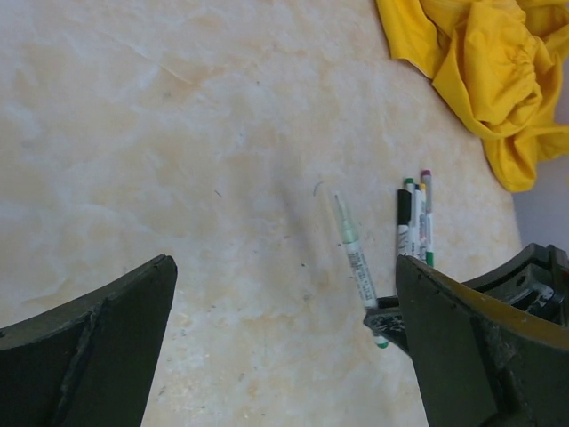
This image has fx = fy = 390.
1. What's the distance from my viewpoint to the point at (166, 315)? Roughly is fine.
around 14 centimeters
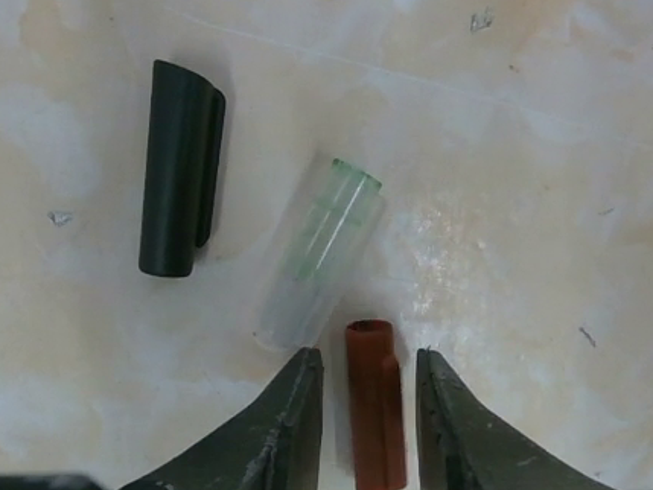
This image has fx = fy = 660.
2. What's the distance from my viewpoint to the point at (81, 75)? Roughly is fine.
around 14 centimeters
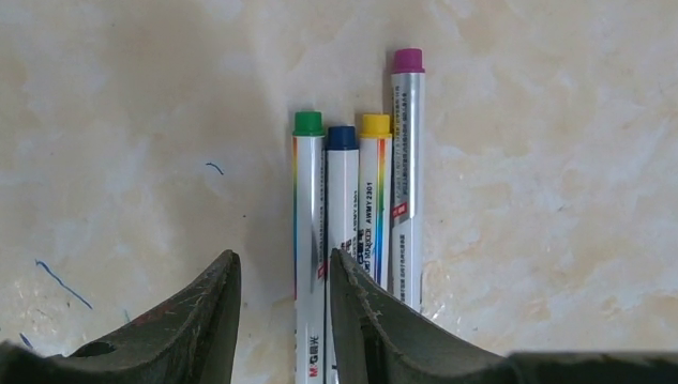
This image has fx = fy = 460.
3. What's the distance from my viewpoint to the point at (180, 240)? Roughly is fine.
around 15 centimeters
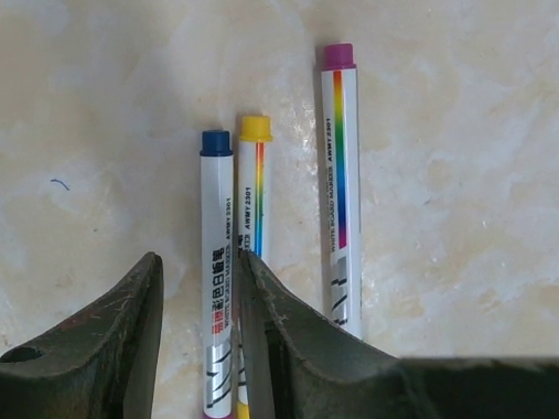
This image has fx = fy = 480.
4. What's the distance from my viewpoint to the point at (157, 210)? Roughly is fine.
around 16 centimeters
